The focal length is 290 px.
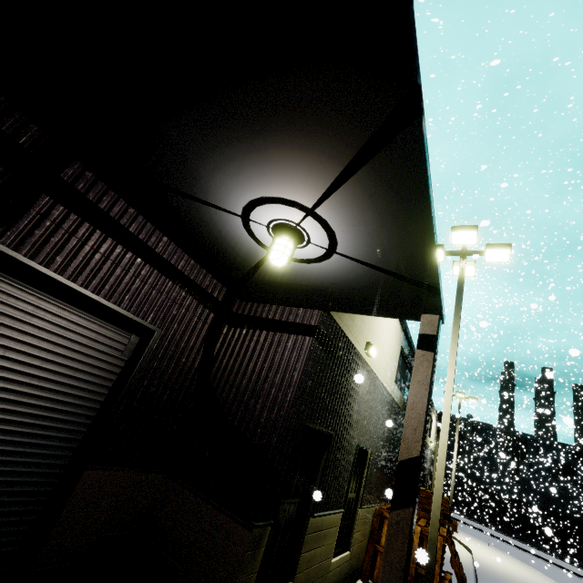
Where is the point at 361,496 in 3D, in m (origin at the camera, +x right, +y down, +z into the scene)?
(1.97, 5.81, 8.24)

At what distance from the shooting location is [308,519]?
5.52 metres

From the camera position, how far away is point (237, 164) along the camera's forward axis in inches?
112

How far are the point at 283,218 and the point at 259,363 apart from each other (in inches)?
120

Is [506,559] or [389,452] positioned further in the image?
[506,559]

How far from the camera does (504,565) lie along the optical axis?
1750 cm

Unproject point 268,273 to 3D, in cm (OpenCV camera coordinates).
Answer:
(-38, -29, 477)

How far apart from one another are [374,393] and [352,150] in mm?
7893

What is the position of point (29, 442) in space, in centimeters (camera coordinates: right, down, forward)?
(-334, 192, 372)

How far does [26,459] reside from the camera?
3.71 m

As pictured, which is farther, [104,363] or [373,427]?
[373,427]

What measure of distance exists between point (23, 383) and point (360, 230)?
448cm

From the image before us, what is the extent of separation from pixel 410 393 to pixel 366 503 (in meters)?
7.09

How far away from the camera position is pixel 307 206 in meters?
3.04

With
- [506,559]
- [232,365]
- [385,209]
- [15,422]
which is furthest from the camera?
[506,559]

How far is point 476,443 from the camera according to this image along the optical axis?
55.6m

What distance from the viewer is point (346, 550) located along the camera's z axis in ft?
25.1

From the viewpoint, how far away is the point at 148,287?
4613 mm

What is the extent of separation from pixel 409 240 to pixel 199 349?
4249mm

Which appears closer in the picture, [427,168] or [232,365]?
[427,168]

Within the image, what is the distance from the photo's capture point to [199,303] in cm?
548

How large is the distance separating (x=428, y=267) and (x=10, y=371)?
509 centimetres

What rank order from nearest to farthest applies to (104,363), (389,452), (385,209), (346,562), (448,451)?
(385,209), (104,363), (346,562), (389,452), (448,451)
